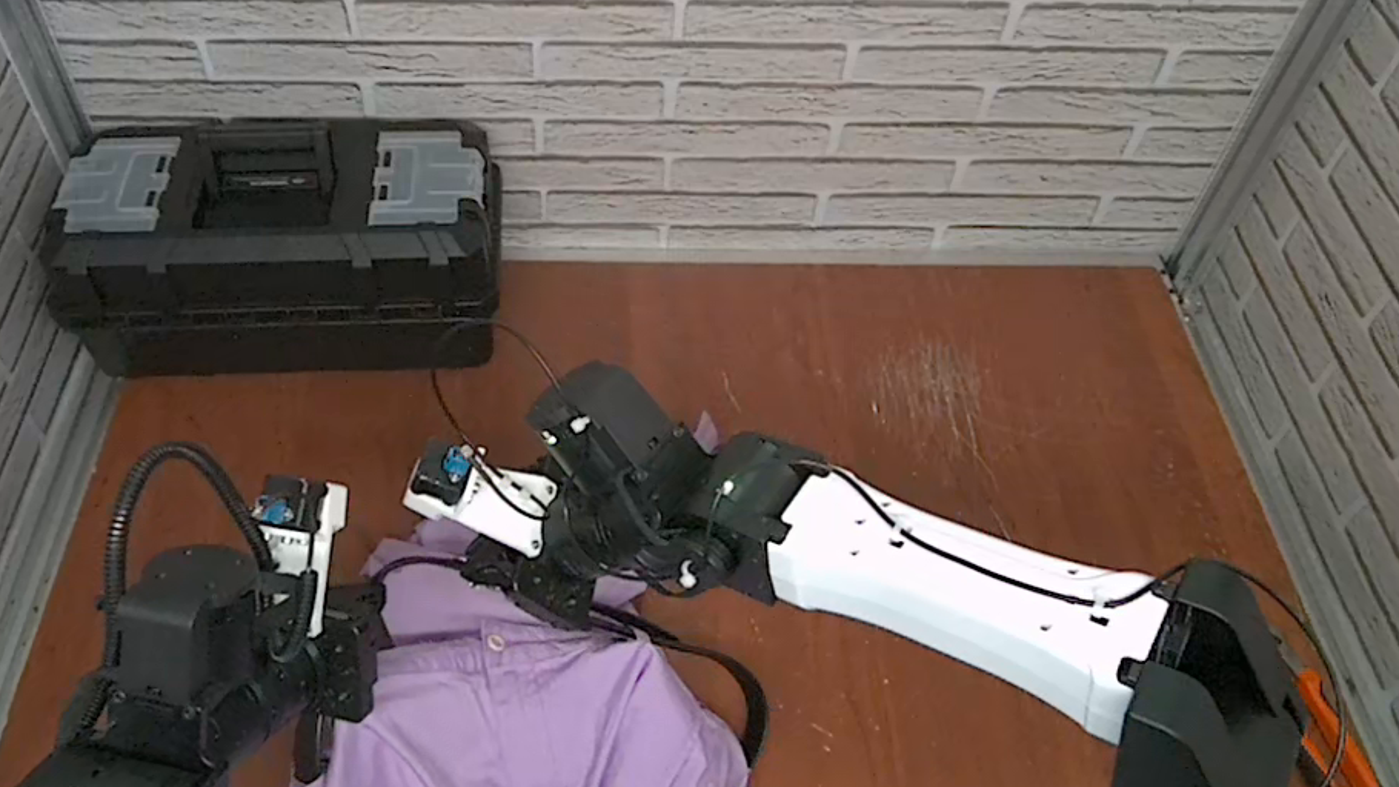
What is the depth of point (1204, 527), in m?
1.028
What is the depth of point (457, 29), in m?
1.058
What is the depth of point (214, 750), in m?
0.575
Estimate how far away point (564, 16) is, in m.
1.048
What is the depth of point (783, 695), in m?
0.909
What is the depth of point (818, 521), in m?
0.566
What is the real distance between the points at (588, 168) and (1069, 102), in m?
0.493
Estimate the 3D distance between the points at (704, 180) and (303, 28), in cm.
43.5
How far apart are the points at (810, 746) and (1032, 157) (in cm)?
66.2
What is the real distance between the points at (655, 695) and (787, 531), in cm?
28.8
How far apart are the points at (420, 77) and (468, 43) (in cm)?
6.5
